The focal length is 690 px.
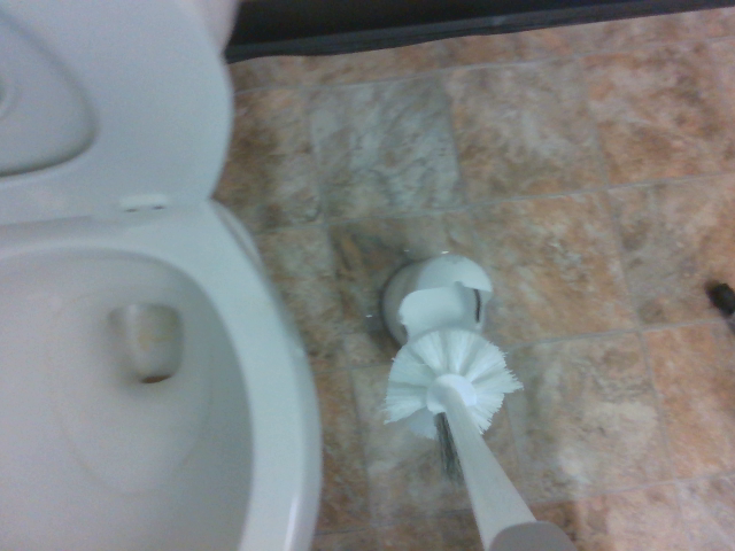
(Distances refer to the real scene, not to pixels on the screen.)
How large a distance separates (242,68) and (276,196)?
0.609 feet

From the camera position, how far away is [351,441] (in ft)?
3.000

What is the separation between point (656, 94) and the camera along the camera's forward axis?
0.975 meters

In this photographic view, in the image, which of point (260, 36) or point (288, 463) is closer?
point (288, 463)

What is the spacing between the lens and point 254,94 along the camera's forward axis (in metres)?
0.961

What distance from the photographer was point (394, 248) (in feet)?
3.092

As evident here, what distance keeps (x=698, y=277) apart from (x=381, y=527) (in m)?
0.538

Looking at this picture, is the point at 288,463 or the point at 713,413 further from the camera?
the point at 713,413

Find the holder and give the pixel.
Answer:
(434, 301)

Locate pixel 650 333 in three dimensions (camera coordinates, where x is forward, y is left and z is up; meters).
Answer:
(0.939, -0.376, -0.088)

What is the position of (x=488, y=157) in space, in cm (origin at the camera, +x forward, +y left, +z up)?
(96.0, -16.4, 15.2)

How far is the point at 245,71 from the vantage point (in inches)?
37.94

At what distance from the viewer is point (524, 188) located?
95.6 cm

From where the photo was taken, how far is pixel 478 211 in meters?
0.953

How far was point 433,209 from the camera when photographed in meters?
0.951

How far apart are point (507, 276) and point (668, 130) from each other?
304mm

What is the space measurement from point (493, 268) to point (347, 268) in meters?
0.198
